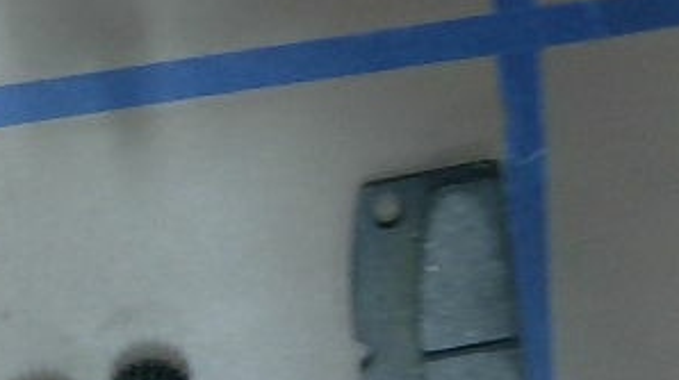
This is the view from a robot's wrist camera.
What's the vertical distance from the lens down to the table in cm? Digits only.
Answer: 24.6
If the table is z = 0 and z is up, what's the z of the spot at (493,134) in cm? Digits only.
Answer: 0.0
